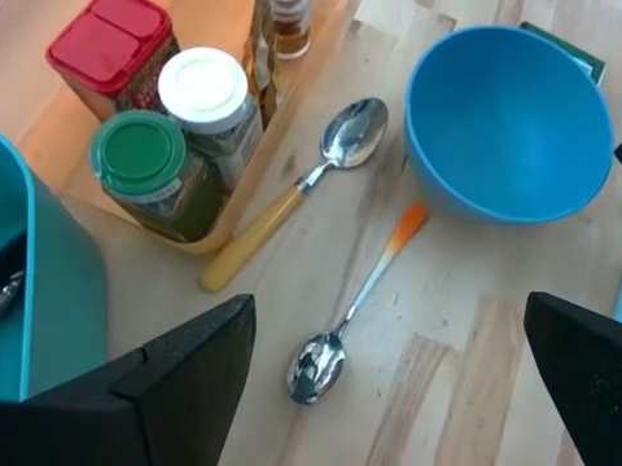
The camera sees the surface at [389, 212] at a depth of 32 centimetres.
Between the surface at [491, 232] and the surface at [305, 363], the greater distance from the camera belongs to the surface at [491, 232].
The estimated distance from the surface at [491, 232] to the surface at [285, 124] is 18 centimetres.
